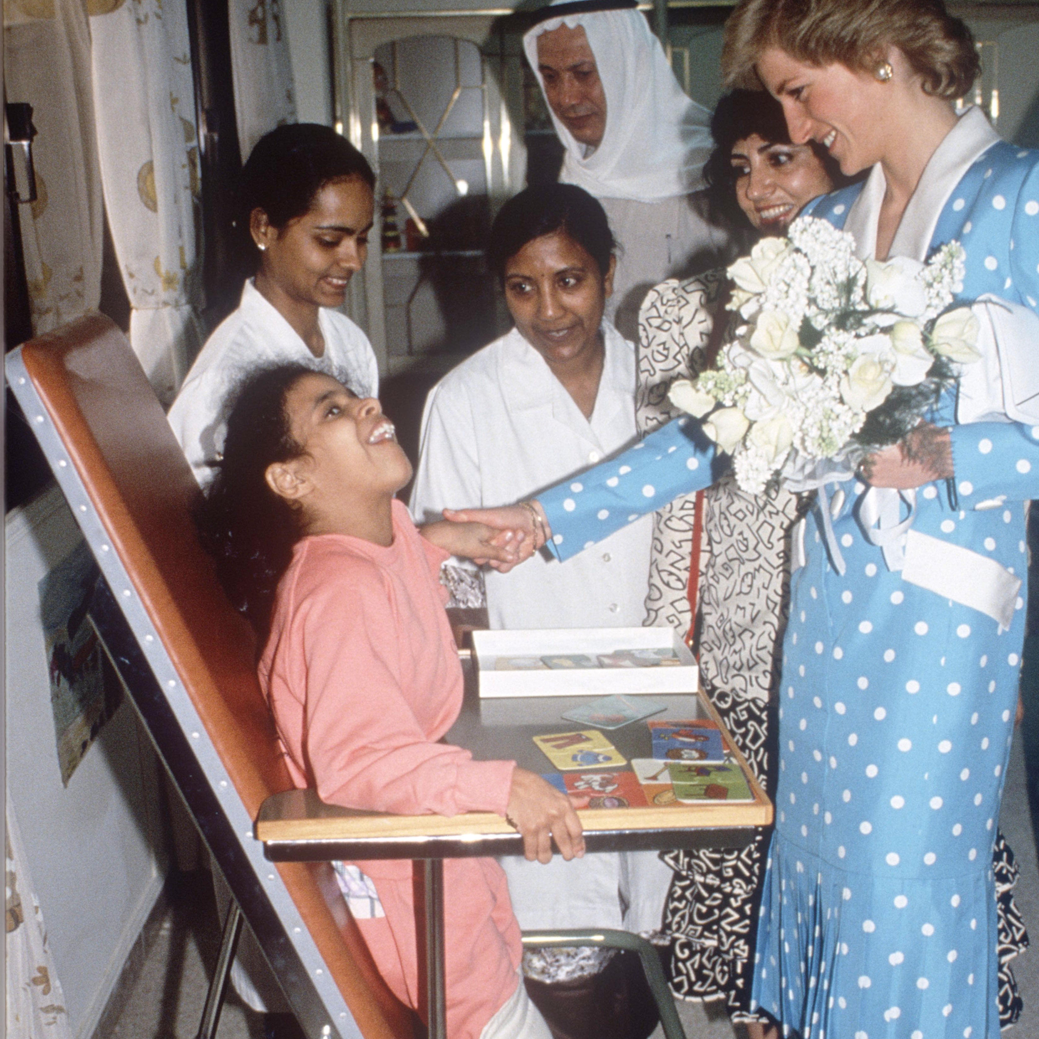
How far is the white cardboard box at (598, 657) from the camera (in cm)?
146.2
